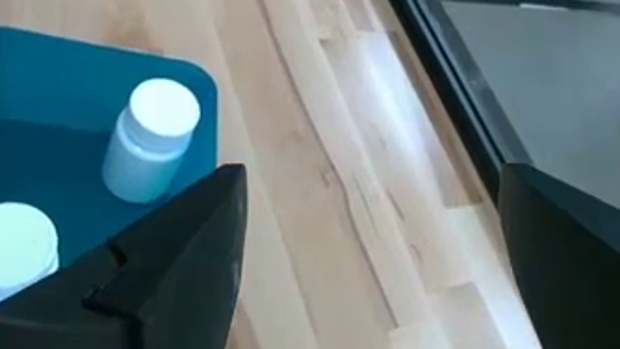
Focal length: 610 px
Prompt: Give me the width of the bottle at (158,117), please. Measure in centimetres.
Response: 3.8 centimetres

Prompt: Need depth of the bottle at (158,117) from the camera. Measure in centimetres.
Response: 30.0 centimetres

